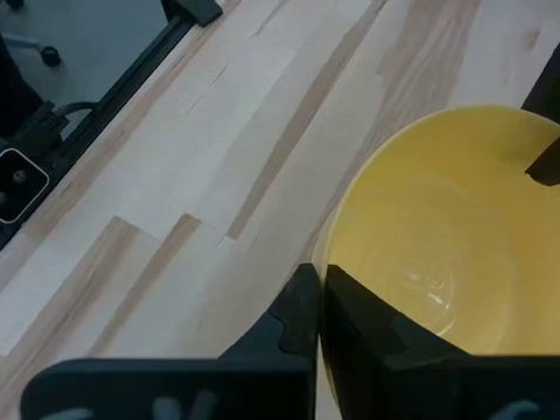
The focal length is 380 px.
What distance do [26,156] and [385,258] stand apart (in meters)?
0.240

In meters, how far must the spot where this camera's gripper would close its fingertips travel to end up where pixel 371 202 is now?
0.042

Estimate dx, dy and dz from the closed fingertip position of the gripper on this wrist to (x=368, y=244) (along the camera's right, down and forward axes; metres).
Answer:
(0.021, -0.007, 0.030)

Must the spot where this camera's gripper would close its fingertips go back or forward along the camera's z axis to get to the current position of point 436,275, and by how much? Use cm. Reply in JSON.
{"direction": "forward", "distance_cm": 3.9}

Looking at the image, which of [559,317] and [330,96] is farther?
[330,96]

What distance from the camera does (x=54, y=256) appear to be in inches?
10.38

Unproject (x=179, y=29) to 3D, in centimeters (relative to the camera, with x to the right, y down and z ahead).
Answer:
(-9.1, -16.3, 34.3)

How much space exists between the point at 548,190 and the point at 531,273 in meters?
0.034

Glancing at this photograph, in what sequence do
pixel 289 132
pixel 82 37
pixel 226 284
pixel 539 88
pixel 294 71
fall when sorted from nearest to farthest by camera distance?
pixel 539 88
pixel 226 284
pixel 289 132
pixel 294 71
pixel 82 37

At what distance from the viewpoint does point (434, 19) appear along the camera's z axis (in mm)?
342

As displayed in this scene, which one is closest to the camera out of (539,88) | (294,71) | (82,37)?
(539,88)

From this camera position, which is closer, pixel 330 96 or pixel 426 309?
pixel 426 309

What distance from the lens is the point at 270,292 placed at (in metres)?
0.251

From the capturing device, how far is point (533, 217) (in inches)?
5.65

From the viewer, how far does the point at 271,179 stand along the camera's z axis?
0.283 metres

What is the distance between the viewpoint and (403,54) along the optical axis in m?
0.327

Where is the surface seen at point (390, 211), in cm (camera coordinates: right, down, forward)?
(4.1, 0.1, 14.0)

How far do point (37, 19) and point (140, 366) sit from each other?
186.4 cm

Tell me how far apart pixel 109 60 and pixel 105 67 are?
1.2 cm

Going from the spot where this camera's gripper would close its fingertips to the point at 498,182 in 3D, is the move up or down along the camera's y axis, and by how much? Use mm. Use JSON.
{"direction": "up", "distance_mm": 30}

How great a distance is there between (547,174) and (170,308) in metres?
0.216

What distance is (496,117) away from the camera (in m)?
0.125

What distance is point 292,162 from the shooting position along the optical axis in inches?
11.34

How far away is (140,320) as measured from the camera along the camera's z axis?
0.805 ft

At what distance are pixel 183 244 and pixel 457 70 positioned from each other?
26.5 cm

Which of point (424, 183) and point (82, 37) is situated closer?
point (424, 183)

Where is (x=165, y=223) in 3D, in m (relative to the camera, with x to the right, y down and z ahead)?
(-0.082, 0.010, 0.271)
